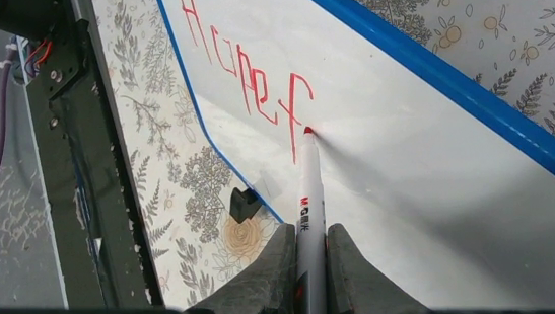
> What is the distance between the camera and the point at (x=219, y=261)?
about 37.9 centimetres
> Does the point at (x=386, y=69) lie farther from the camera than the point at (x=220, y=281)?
no
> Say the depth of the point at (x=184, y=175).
about 41.7 centimetres
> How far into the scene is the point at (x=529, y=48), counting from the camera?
about 26.6 centimetres
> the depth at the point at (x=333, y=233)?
about 13.1 centimetres
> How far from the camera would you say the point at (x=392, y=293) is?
about 8.4 centimetres
